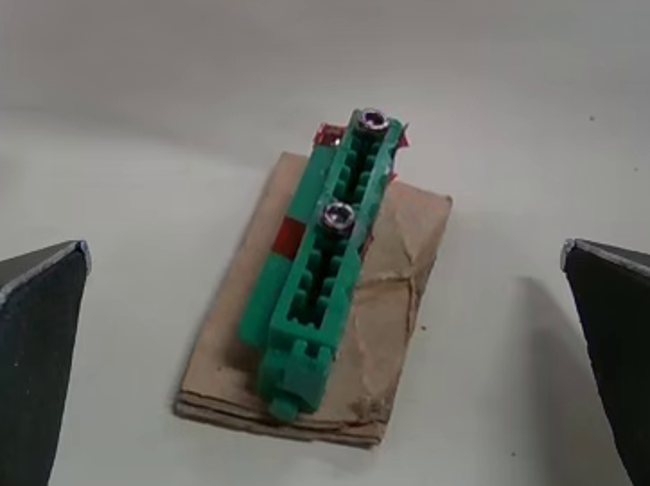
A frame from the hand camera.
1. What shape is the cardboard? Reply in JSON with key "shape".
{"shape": "rectangular"}
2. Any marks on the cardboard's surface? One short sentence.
Yes, its surface has visible creases.
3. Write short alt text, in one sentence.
A green plastic part with two metal screws sits on a piece of brown cardboard between two dark gripper fingers.
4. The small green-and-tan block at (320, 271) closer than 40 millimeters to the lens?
no
